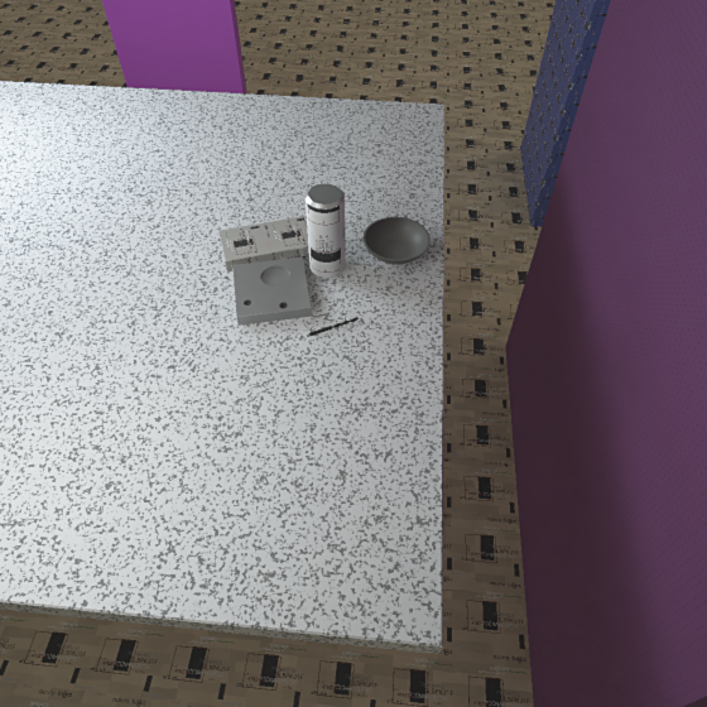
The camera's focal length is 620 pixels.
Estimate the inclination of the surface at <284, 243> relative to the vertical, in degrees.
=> 89
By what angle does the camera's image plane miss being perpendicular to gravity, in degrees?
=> 39
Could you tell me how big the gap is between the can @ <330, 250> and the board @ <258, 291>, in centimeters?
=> 0.9
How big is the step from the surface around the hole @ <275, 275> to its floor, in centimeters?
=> 0.6
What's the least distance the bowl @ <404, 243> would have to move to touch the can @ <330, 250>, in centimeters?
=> 3.2
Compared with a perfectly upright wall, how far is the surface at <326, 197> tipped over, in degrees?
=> 89
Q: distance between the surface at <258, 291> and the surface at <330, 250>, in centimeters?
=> 11.7
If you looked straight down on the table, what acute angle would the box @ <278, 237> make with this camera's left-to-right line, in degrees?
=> 16
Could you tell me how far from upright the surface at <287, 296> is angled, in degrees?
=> 89
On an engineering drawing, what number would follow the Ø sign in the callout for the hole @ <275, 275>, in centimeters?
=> 4.3
